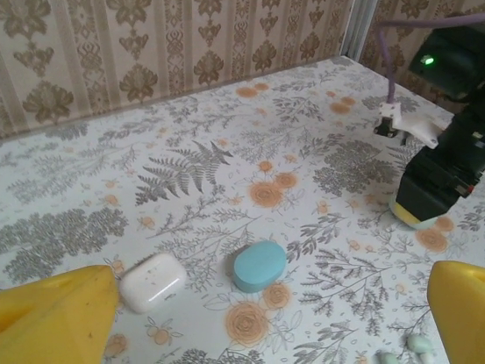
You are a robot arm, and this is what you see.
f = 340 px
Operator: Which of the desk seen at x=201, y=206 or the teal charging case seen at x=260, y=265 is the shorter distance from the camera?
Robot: The teal charging case.
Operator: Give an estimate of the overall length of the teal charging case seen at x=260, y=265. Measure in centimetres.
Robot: 6.3 centimetres.
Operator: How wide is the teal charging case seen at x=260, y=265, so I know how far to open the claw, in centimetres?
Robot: 4.3 centimetres.
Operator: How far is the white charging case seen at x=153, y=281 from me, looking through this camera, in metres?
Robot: 0.323 metres.
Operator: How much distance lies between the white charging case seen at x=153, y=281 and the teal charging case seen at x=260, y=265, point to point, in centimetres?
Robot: 10.5 centimetres.
